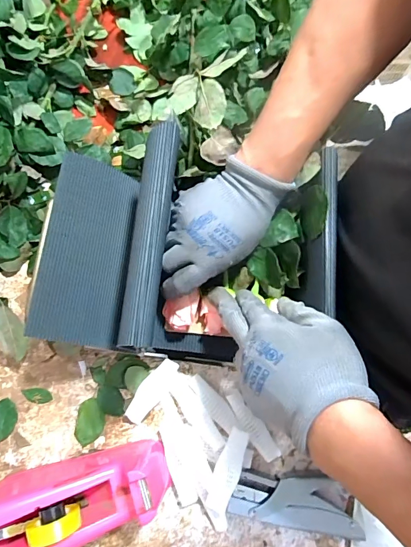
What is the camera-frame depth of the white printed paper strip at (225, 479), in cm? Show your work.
Edge pixels: (239, 429), (214, 528)
Physical span across the line of sight ≈ 11.8 cm
Span in pixels = √((239 - 214)² + (528 - 429)²) = 102 px
Focal length ≈ 380 px
Distance = focal length · physical span / span in pixels = 380 · 11.8 / 102 = 44.0 cm
